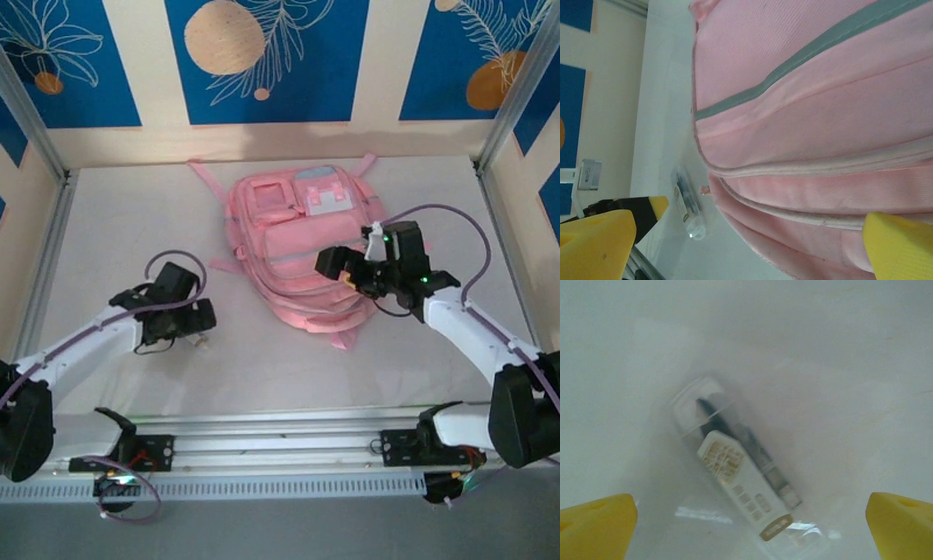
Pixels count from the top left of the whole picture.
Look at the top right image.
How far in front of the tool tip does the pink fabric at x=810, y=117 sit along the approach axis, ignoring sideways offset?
0.047 m
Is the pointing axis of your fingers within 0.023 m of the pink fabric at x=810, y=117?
No
